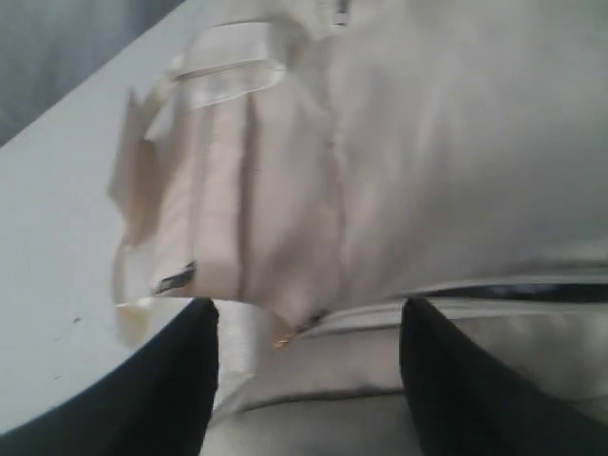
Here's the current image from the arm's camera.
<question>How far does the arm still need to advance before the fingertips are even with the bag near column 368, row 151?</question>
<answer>22.3 centimeters forward.</answer>
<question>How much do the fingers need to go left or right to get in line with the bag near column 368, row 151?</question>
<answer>4.5 centimeters to the right or so.</answer>
